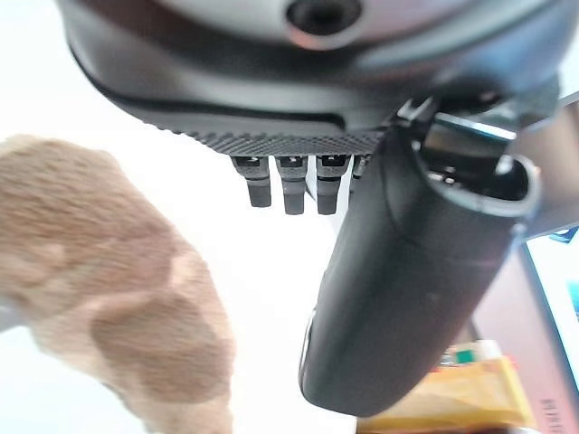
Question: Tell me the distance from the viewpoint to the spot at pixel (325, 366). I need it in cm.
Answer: 9.5 cm.

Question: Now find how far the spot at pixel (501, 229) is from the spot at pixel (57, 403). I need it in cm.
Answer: 20.1 cm.

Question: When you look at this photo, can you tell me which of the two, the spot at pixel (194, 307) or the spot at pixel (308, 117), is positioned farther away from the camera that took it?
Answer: The spot at pixel (194, 307).

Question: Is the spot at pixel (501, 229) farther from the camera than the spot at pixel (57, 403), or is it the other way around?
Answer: The spot at pixel (57, 403).

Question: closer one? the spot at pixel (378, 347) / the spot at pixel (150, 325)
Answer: The spot at pixel (378, 347).

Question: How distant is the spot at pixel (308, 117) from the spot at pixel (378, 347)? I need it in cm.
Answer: 6.7 cm.

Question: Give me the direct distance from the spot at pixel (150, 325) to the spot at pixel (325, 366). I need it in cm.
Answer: 8.6 cm.

